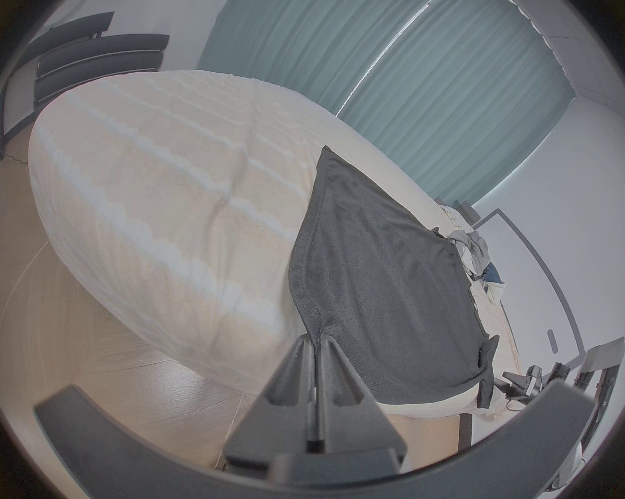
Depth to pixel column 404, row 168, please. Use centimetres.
147.2 cm from the camera.

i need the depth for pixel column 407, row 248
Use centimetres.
It's 25.9 cm away.

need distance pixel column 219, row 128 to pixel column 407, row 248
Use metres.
0.335 m or so.

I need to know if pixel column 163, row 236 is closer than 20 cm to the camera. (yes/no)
yes

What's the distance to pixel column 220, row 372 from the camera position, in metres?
Somewhere near 0.120 m.

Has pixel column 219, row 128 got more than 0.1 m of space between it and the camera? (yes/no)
yes

